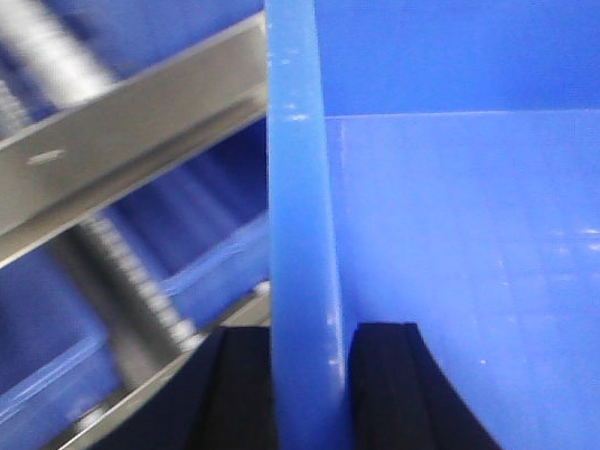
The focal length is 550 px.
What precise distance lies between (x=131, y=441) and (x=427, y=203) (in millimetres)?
260

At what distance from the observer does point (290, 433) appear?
0.302 ft

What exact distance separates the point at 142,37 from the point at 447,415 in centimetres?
43.5

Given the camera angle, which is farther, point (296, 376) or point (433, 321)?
point (433, 321)

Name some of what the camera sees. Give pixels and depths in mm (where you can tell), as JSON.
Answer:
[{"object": "steel rail", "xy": [105, 147], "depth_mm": 432}, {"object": "roller track", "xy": [129, 281]}]

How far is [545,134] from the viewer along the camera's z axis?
32.3 cm

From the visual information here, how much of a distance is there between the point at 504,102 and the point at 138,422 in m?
0.263

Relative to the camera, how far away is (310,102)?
0.369 feet

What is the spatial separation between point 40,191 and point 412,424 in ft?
1.322

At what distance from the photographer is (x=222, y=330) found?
4.21 inches

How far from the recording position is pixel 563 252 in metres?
0.303

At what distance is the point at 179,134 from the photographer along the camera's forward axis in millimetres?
476

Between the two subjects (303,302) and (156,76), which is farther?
(156,76)

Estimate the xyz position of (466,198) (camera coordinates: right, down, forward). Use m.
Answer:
(0.093, -0.015, 0.308)

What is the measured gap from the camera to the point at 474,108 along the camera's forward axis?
0.975ft

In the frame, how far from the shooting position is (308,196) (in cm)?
11.3

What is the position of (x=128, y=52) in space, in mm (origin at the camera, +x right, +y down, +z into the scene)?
(-144, -145, 462)

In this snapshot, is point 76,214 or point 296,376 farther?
point 76,214
